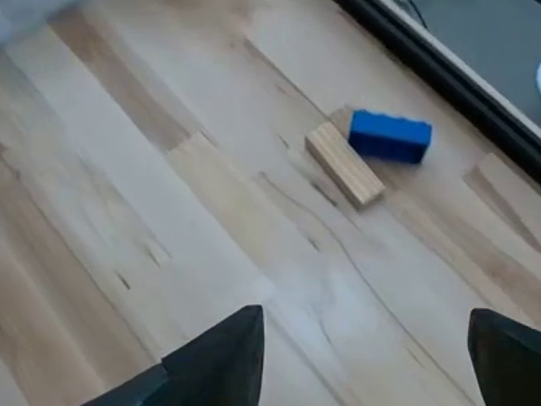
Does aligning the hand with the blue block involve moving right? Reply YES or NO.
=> YES
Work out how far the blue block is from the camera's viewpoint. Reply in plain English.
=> 0.348 meters or so.
